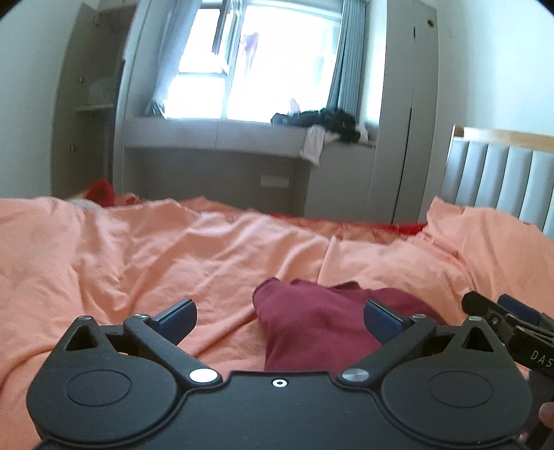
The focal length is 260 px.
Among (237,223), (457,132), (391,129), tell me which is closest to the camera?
(237,223)

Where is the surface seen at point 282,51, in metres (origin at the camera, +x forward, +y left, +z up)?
(2.112, 0.005, 1.912)

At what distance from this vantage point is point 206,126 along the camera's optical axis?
1.490 m

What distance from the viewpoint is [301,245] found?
0.578 metres

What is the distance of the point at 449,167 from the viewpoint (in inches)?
49.49

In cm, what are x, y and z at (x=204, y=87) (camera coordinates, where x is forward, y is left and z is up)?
(195.6, 70.5, 137.1)

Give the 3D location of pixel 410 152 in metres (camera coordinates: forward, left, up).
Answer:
(1.715, -0.976, 0.665)

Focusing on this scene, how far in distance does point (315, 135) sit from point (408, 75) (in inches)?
37.85

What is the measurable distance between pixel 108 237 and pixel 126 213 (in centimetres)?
14.2

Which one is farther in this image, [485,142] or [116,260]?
[485,142]

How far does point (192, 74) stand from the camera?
1.854m

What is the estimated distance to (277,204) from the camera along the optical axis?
2237 mm

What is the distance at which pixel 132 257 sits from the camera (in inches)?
17.63

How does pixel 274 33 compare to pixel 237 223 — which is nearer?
pixel 237 223

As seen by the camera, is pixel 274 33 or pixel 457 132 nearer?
pixel 457 132

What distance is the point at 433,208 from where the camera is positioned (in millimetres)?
870

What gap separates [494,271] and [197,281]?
24.81 inches

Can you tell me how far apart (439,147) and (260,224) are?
5.725ft

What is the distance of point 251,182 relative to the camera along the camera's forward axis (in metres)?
2.150

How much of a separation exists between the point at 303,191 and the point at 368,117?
801 millimetres

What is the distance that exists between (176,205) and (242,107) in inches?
77.35

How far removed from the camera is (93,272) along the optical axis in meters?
0.363

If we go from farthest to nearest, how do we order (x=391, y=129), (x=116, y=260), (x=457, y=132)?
1. (x=391, y=129)
2. (x=457, y=132)
3. (x=116, y=260)
